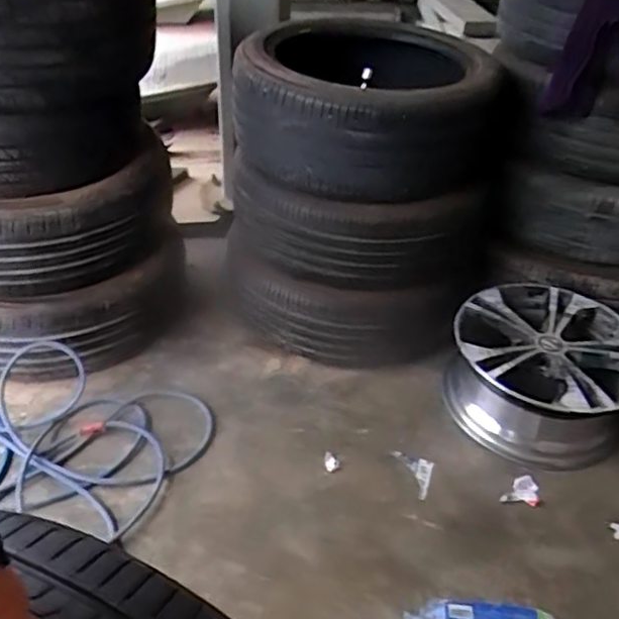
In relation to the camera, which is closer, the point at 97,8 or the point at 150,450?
the point at 97,8

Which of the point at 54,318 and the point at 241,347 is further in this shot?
the point at 241,347

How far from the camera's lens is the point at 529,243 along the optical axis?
1549 mm

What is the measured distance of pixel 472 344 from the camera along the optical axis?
4.616 feet

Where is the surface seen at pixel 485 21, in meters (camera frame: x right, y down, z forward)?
(0.712, -1.167, 2.601)

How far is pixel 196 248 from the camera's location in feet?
6.505

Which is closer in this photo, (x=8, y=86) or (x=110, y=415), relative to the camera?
(x=8, y=86)

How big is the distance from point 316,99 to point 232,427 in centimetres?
71.1

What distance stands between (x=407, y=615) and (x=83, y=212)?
98.5 cm

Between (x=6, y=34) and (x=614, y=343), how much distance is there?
1.370 m

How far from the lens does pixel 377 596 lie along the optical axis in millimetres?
1135

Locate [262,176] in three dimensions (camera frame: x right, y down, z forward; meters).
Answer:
(-0.105, -0.295, 1.422)

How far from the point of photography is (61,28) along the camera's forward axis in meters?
1.115

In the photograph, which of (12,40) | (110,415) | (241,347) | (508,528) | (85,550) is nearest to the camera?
(85,550)

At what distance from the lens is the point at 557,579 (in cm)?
117.8

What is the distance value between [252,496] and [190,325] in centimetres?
43.6

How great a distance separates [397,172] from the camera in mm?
1315

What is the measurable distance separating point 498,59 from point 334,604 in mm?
1248

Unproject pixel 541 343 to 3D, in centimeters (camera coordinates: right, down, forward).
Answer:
(50.7, 7.5, 140.2)

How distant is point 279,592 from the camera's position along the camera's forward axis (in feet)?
3.738

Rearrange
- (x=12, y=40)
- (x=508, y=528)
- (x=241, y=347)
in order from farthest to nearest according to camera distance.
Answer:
1. (x=241, y=347)
2. (x=508, y=528)
3. (x=12, y=40)

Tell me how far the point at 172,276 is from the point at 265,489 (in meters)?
0.511

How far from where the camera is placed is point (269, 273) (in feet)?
4.963
